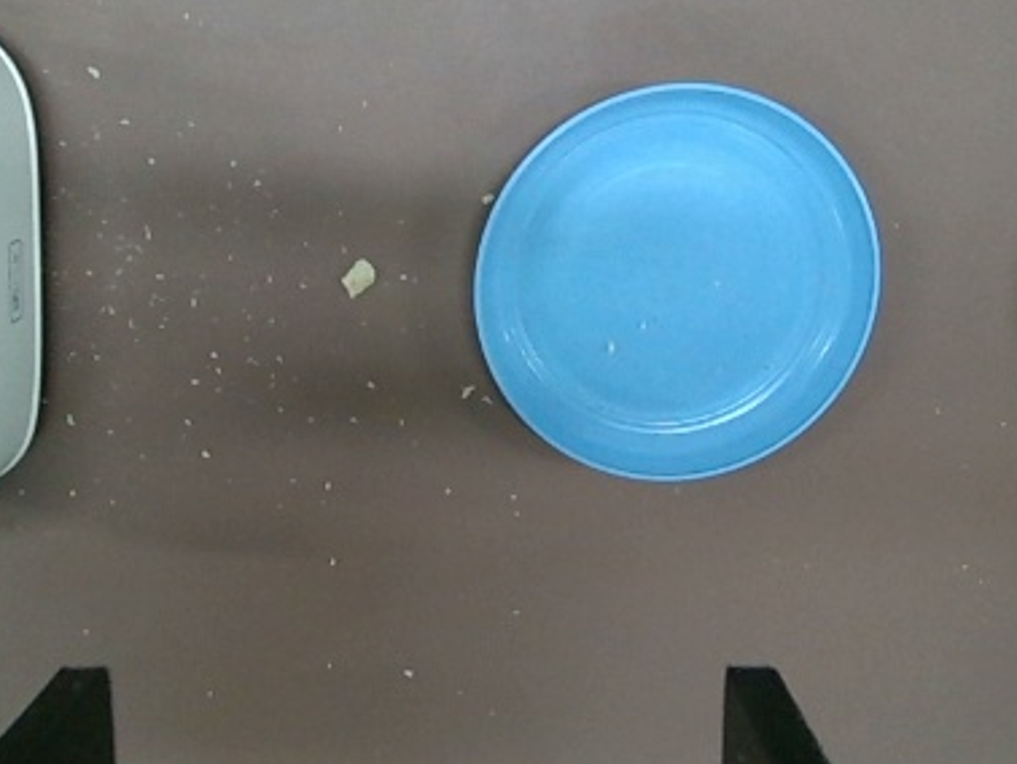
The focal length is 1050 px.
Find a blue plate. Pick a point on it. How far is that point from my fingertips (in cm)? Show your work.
Where the fingertips would meet: at (422, 691), depth ≈ 16.4 cm
Blue plate: at (679, 251), depth ≈ 52.2 cm
Forward = object depth - fingertip depth = 52.2 - 16.4 = 35.8 cm
Right of the fingertips ≈ 10.6 cm
Down from the fingertips ≈ -8.5 cm
Total distance = sqrt(forward^2 + right^2 + down^2) = sqrt(35.8^2 + 10.6^2 + (-8.5)^2) = 38.3 cm
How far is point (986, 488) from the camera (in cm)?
56.8
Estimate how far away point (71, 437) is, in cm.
53.5
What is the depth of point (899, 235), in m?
0.53
